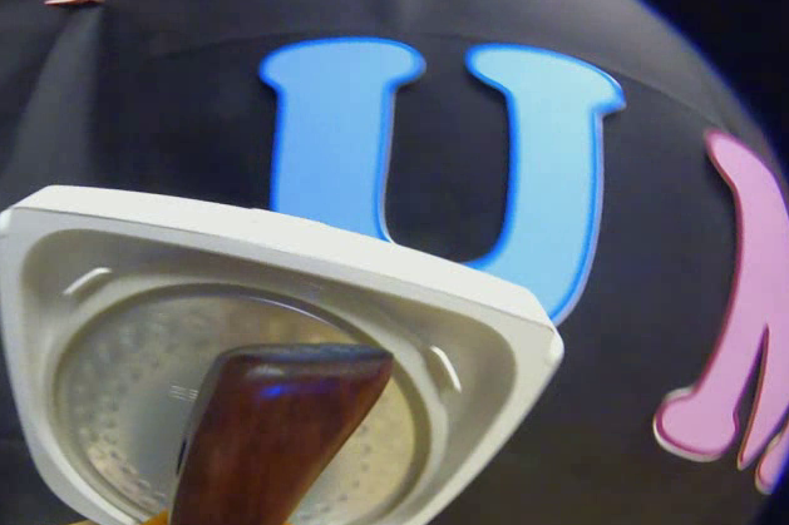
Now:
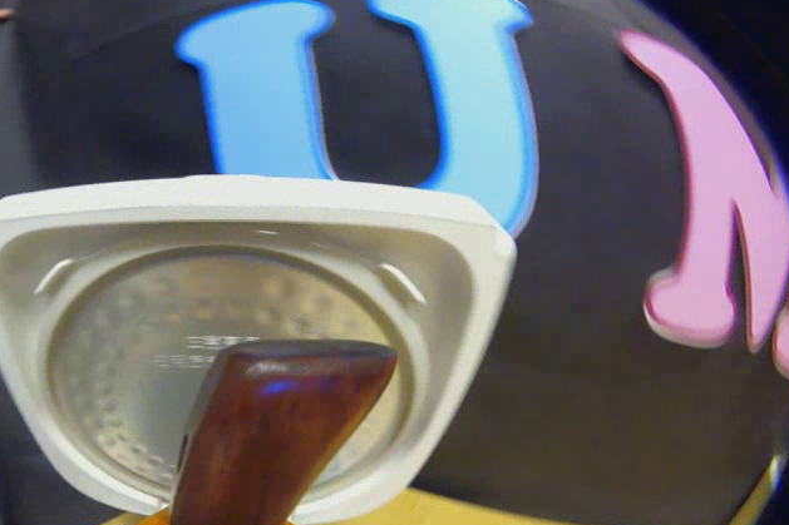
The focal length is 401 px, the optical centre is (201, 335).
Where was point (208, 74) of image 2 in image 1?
[286, 102]
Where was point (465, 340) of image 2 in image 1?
[489, 433]
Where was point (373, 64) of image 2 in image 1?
[456, 125]
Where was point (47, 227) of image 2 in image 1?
[91, 228]
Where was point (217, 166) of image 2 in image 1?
[272, 201]
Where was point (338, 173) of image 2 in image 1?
[392, 234]
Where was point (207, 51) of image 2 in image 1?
[291, 78]
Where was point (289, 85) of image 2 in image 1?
[366, 130]
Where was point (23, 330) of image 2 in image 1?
[41, 326]
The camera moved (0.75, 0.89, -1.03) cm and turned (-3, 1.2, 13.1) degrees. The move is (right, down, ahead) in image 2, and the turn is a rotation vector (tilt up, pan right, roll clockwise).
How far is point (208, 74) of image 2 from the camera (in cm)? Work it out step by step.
Match in image 1: (286, 102)
Lens distortion: too large to triangulate
Depth by eye ≈ 30.4 cm
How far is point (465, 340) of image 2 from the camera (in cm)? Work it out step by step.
Match in image 1: (489, 433)
Lens distortion: too large to triangulate
Depth by eye ≈ 13.8 cm
